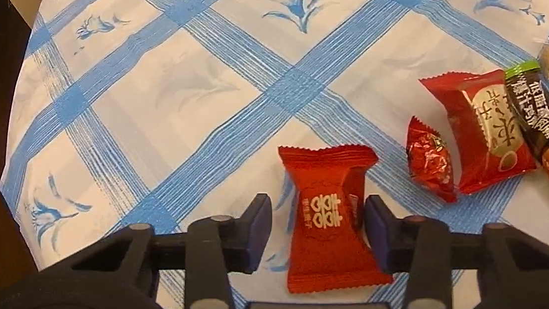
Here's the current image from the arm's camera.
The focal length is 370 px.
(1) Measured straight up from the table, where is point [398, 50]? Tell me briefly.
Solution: Measured up from the table, point [398, 50] is at 0.0 cm.
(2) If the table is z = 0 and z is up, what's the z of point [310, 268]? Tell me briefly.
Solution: Point [310, 268] is 2.1 cm above the table.
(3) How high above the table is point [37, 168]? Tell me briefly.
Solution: Measured up from the table, point [37, 168] is at 0.0 cm.
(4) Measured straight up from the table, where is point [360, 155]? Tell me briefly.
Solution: Point [360, 155] is 2.7 cm above the table.
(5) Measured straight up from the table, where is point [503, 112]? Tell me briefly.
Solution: Measured up from the table, point [503, 112] is at 3.0 cm.
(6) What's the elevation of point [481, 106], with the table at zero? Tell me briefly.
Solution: Measured up from the table, point [481, 106] is at 3.2 cm.
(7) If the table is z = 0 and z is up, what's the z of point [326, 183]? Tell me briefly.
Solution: Relative to the table, the height of point [326, 183] is 3.5 cm.
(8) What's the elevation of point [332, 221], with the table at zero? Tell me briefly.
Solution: Relative to the table, the height of point [332, 221] is 3.3 cm.
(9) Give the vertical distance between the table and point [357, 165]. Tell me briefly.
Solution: Point [357, 165] is 3.1 cm above the table.
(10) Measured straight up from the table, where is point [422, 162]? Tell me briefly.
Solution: Relative to the table, the height of point [422, 162] is 1.8 cm.
